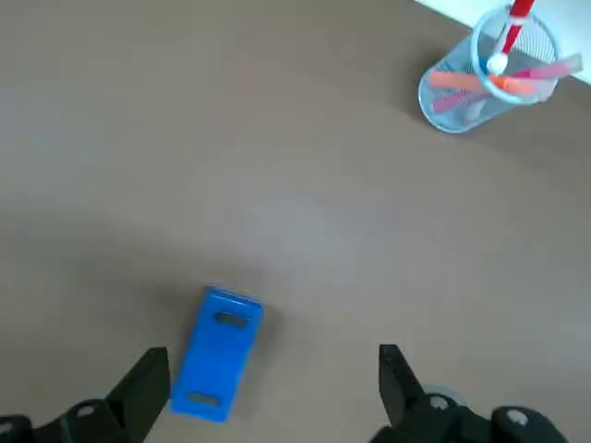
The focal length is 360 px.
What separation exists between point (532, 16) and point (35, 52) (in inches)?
17.51

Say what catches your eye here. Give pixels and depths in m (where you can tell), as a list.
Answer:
- eraser (221,353): 0.314 m
- clear cup (487,82)

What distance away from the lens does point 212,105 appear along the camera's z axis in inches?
14.06

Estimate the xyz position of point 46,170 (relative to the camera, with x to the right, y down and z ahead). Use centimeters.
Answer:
(-23.3, -4.9, 33.0)

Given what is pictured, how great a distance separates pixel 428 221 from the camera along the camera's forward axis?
1.257 feet

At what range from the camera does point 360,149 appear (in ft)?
1.237

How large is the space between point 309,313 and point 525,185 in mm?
285

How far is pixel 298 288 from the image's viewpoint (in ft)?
1.173

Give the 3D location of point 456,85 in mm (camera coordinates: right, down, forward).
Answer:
(155, -133, 343)

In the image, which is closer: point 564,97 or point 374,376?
point 374,376

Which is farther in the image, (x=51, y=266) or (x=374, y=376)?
(x=374, y=376)

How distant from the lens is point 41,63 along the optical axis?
1.102 feet

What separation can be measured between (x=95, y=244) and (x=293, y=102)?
0.778 feet

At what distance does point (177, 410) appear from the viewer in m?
0.310

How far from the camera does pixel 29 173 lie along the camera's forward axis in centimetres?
32.8

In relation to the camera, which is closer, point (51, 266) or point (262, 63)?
point (51, 266)

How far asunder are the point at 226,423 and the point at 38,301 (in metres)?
0.207

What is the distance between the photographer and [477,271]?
38.7cm
